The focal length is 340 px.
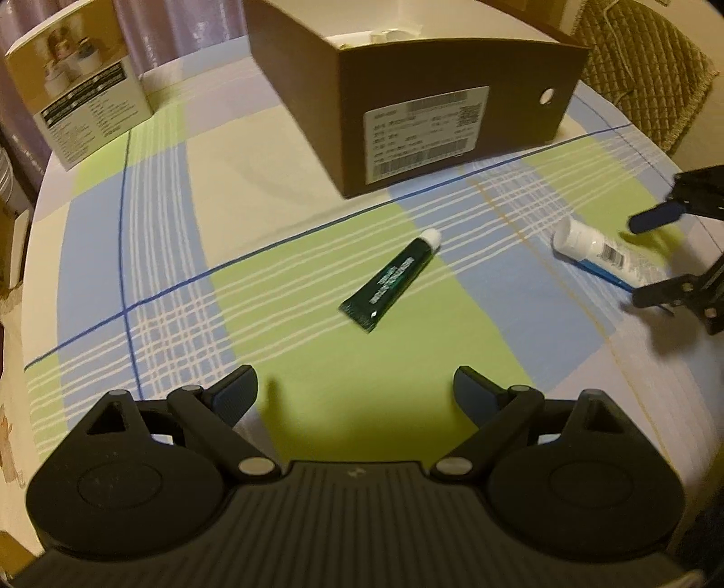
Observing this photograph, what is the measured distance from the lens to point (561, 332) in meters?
0.189

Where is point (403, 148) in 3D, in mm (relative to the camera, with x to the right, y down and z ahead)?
(33, -95, 217)

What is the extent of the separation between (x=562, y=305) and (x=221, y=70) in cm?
46.4

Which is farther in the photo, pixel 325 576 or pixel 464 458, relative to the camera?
pixel 464 458

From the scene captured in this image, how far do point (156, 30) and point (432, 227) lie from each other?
1.350 metres

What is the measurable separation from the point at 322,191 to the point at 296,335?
0.372ft

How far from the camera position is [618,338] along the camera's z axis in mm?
183

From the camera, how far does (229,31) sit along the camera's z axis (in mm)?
981

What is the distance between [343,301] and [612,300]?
199 millimetres

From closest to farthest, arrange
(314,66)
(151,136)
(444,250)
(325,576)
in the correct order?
(325,576) → (314,66) → (444,250) → (151,136)

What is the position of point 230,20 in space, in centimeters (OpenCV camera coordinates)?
(-48.7, -104.4, 93.8)

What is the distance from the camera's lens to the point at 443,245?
0.223 meters

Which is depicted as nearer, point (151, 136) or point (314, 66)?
point (314, 66)

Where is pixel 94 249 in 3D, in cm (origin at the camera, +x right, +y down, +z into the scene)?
(-21.9, -3.2, 21.9)

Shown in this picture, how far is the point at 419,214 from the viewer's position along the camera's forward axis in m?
0.236

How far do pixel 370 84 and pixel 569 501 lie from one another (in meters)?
0.194

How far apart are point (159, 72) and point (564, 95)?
53.8cm

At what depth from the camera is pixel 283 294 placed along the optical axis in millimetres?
204

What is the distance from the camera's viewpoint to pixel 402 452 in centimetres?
15.9

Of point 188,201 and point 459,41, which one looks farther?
point 188,201

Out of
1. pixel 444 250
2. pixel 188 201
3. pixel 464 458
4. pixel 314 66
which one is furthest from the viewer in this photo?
pixel 188 201

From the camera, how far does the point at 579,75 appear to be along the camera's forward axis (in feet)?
0.683

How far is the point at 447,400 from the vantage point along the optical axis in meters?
0.172
